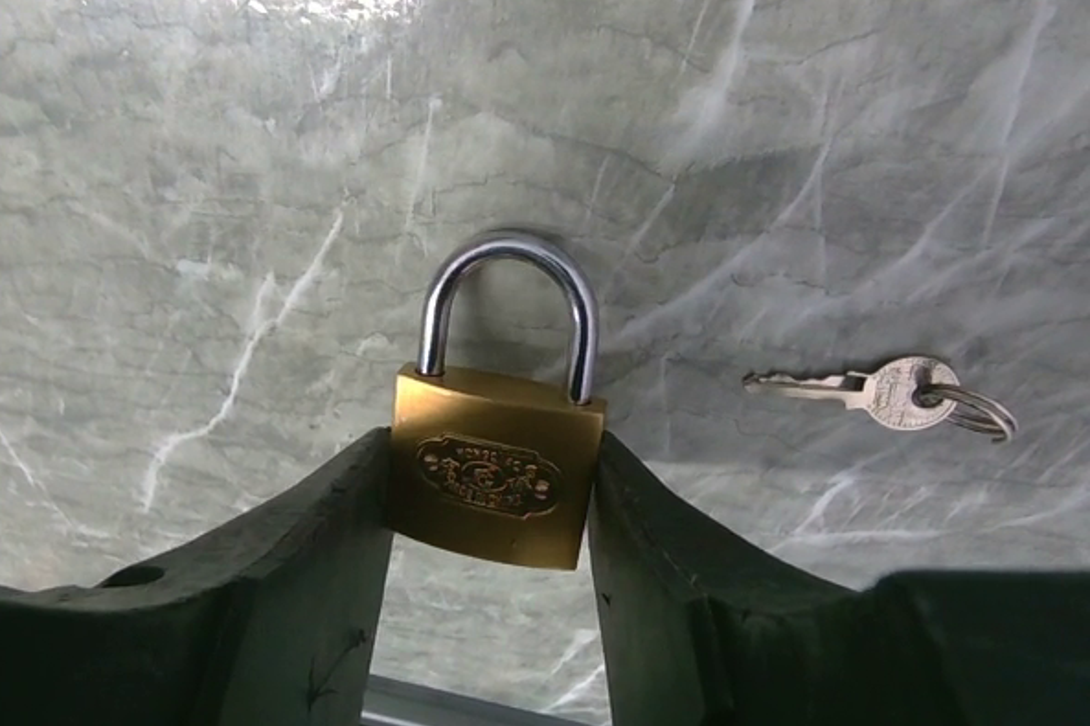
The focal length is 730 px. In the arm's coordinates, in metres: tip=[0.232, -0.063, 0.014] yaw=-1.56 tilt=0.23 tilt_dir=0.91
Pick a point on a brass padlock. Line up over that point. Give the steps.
Brass padlock: at (500, 489)
Going straight down, the gripper lands at: (489, 443)
Gap right in the picture ≈ 0.006 m
Gap up in the picture ≈ 0.009 m (measured parallel to the ground, though from here the point appears below the landing spot)
Picture right, in the arm's axes = (cos(yaw), sin(yaw)) = (cos(-1.56), sin(-1.56)) = (0.011, -1.000)
Picture up, in the arm's axes = (-sin(yaw), cos(yaw)) = (1.000, 0.011)
Move = gap right · picture right + gap up · picture up = 0.006 · (0.011, -1.000) + 0.009 · (1.000, 0.011) = (0.009, -0.006) m
Target = tip + move = (0.232, -0.063) + (0.009, -0.006) = (0.241, -0.069) m
Length of the move = √(0.009² + (-0.006)²) = 0.011 m
Lined up before moving (within 0.02 m)? 0.011 < 0.02, so yes
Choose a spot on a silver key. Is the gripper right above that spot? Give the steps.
Silver key: at (879, 392)
Going straight down, the gripper lands at: (489, 443)
Gap right in the picture ≈ 0.070 m
Gap up in the picture ≈ 0.023 m
Picture right, in the arm's axes = (cos(yaw), sin(yaw)) = (cos(-1.56), sin(-1.56)) = (0.011, -1.000)
Picture up, in the arm's axes = (-sin(yaw), cos(yaw)) = (1.000, 0.011)
Move = gap right · picture right + gap up · picture up = 0.070 · (0.011, -1.000) + 0.023 · (1.000, 0.011) = (0.024, -0.070) m
Target = tip + move = (0.232, -0.063) + (0.024, -0.070) = (0.256, -0.133) m
Length of the move = √(0.024² + (-0.070)²) = 0.074 m
Lined up (within 0.02 m)? 0.074 ≥ 0.02, so no
